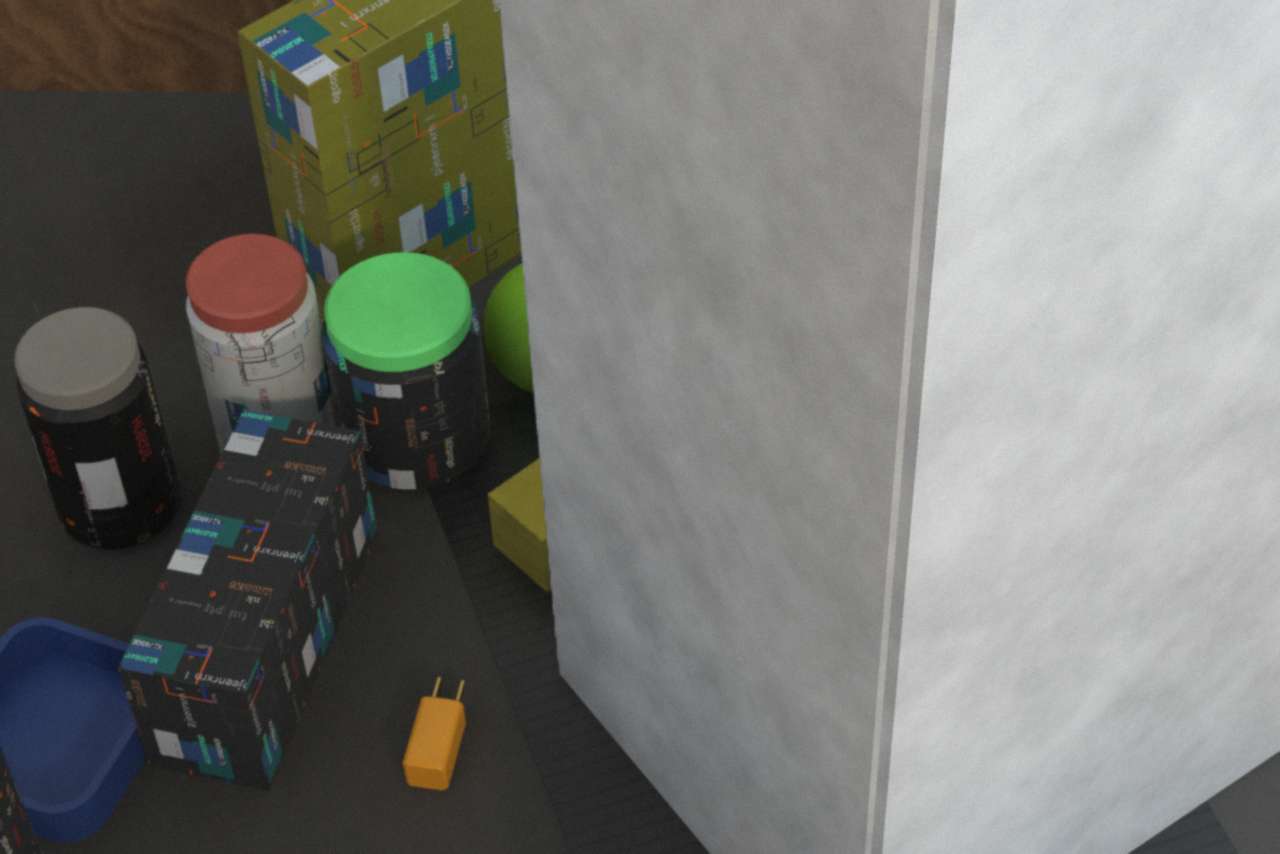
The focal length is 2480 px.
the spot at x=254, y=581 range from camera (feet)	4.1
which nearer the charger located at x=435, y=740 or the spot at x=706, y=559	spot at x=706, y=559
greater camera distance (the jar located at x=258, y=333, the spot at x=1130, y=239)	jar located at x=258, y=333
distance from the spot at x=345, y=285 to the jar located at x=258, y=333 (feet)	0.2
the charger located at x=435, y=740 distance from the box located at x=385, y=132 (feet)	1.1
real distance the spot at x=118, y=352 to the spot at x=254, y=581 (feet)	0.5
